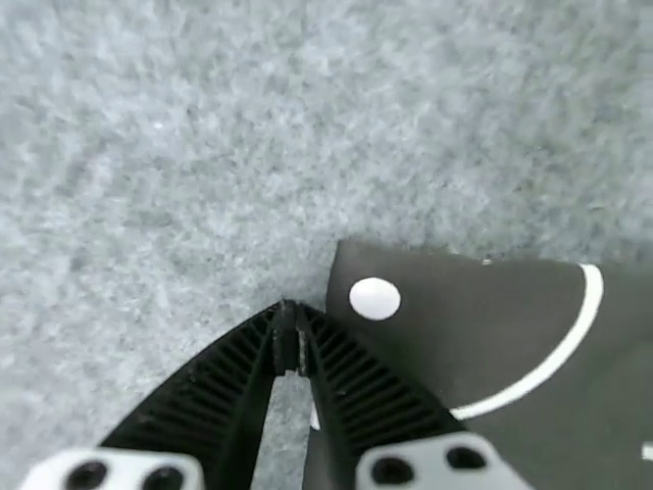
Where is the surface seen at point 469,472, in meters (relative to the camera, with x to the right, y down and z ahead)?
(0.025, 0.037, 0.074)

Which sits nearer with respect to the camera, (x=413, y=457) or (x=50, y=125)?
(x=413, y=457)

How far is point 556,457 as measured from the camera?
0.138 meters

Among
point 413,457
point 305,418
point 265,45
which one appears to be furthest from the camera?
point 305,418

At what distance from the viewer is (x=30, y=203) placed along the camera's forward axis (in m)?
0.121

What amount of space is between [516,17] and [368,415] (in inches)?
3.89

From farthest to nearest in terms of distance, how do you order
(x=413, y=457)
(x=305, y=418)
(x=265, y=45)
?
(x=305, y=418)
(x=265, y=45)
(x=413, y=457)

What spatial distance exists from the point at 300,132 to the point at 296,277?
0.040 meters

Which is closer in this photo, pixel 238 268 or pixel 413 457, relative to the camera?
pixel 413 457

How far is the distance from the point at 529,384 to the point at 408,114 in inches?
3.22

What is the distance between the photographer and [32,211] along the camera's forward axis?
12.2cm

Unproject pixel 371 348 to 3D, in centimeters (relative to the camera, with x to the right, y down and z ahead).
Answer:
(1.4, 2.5, 10.7)

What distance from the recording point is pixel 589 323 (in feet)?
0.413

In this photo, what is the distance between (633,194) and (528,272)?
0.121 ft

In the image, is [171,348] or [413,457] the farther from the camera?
[171,348]

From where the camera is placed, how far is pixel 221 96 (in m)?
0.116

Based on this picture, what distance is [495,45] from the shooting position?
0.378 ft

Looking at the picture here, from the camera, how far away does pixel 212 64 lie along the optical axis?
113mm

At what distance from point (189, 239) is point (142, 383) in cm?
4.7

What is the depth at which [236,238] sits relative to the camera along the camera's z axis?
127 millimetres

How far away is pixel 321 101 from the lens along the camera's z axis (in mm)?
117

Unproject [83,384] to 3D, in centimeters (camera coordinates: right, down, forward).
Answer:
(-6.8, 4.3, 13.7)

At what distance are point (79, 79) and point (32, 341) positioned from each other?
74 millimetres
